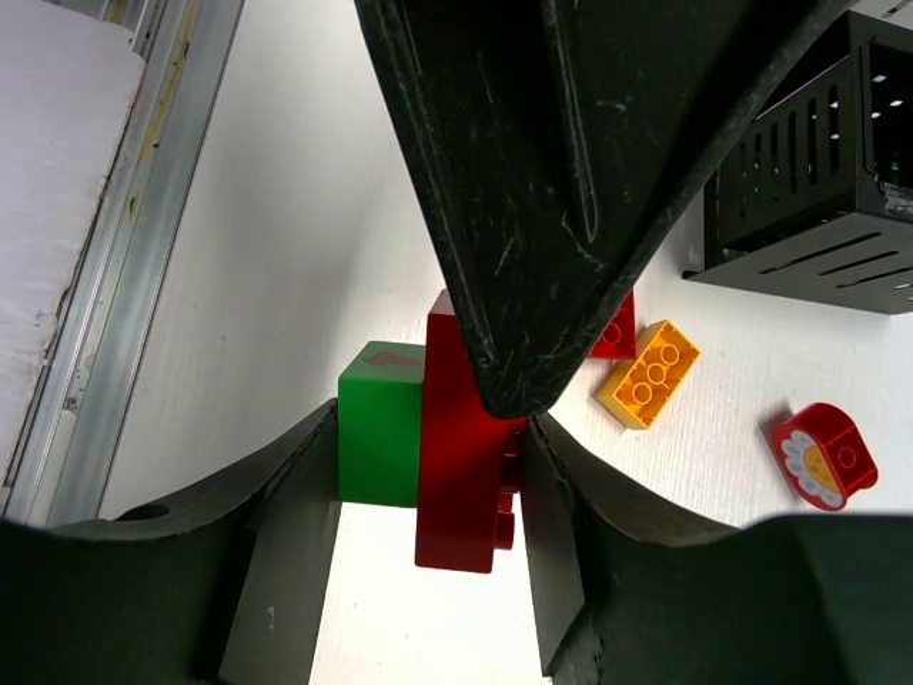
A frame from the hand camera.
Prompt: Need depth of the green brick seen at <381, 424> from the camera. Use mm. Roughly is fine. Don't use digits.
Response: One hundred twenty-seven millimetres

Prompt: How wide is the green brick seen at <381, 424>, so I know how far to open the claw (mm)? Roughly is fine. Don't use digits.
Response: Nineteen millimetres

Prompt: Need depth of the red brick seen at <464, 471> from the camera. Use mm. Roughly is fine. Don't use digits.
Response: One hundred twenty-nine millimetres

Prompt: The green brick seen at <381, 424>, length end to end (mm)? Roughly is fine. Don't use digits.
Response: Forty-three millimetres

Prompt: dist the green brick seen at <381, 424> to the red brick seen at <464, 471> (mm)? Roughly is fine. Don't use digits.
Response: Twenty-two millimetres

